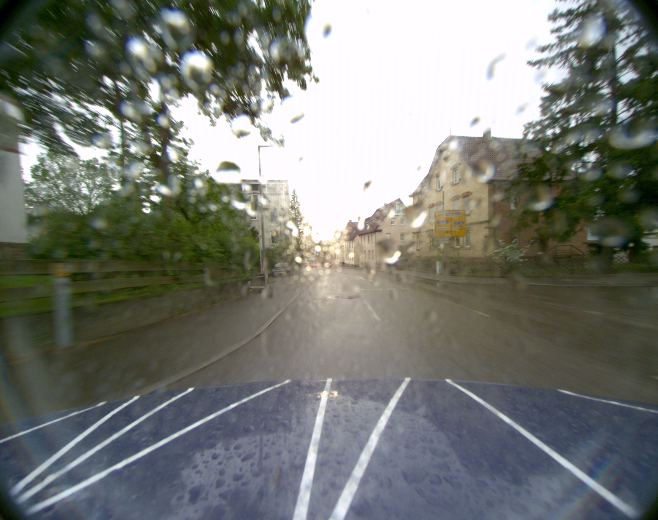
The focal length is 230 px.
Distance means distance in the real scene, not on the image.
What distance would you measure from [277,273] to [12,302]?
2044 centimetres

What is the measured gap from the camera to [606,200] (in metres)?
9.86

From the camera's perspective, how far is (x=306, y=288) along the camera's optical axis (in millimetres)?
13848

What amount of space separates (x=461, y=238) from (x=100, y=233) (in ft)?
77.9

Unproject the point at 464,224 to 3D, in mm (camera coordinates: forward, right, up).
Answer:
(17788, 10319, 2900)

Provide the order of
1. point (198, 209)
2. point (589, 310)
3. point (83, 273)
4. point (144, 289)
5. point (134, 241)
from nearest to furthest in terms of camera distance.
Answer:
point (83, 273), point (144, 289), point (134, 241), point (589, 310), point (198, 209)

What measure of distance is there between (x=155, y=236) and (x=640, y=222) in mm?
17123

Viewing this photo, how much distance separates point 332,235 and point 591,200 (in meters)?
68.5

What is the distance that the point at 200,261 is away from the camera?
7.51 metres

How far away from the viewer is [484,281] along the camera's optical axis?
521 inches

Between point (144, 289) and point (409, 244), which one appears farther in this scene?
point (409, 244)

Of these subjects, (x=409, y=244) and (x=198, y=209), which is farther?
(x=409, y=244)

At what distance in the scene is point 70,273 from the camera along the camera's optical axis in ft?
14.3

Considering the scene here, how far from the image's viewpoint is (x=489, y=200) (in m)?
18.3

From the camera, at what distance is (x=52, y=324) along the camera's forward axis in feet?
11.7

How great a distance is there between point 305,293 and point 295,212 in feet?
79.9

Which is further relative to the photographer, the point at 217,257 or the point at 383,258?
the point at 383,258

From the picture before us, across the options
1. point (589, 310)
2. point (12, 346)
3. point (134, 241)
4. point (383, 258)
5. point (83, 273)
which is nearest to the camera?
point (12, 346)

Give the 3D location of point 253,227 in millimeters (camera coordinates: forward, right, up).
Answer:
(31772, -10603, 4859)

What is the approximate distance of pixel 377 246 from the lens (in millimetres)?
41516

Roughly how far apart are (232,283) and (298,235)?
965 inches

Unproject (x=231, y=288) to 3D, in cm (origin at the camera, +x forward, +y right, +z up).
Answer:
(945, -402, -106)

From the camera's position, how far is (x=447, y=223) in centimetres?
1789
